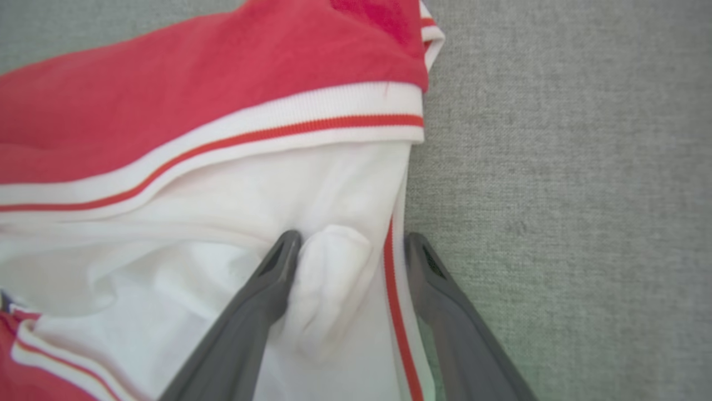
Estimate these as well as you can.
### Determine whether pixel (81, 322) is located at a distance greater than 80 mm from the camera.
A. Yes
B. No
A

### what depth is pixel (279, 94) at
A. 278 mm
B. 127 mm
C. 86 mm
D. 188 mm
C

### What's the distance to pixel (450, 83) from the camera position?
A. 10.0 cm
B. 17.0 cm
A

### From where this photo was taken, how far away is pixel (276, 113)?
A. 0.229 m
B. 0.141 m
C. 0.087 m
C

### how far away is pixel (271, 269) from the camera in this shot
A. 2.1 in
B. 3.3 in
B

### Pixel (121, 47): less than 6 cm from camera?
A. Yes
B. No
B

